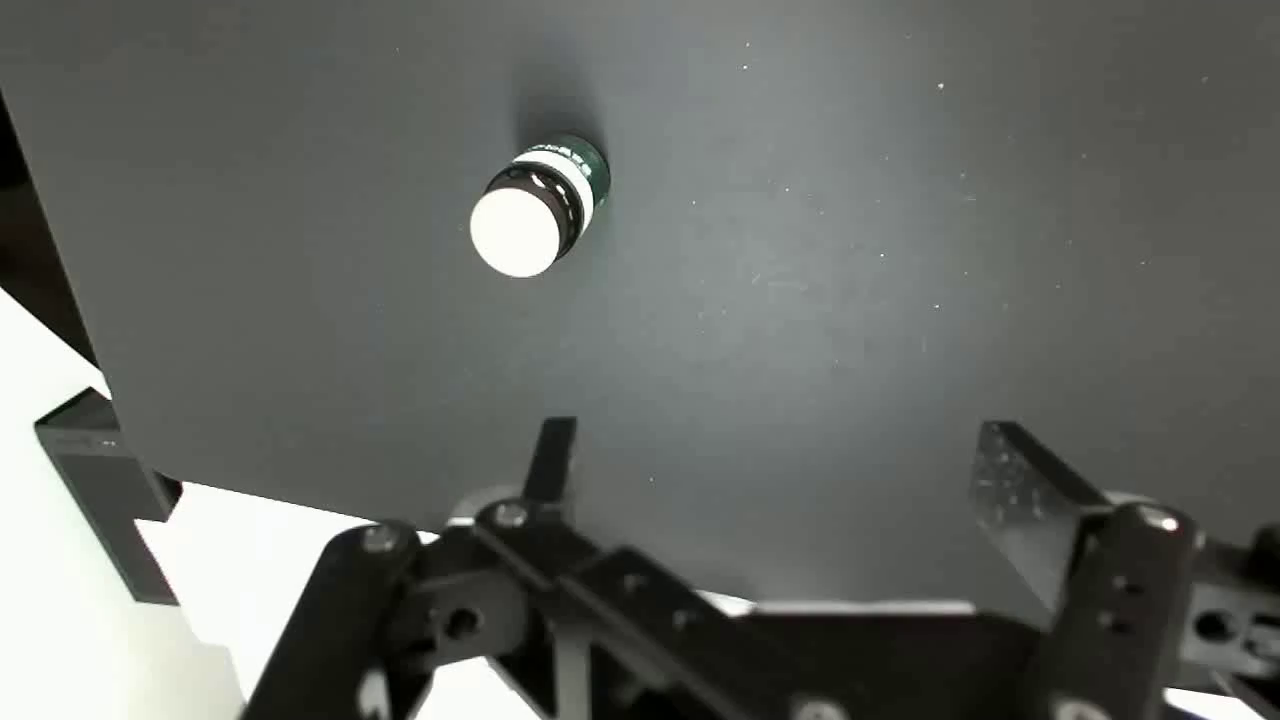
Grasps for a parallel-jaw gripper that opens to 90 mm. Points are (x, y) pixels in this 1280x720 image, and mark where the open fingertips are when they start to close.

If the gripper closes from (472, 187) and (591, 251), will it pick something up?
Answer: Yes

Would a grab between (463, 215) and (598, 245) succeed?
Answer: Yes

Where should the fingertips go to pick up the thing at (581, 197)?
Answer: [[480, 166], [586, 256]]

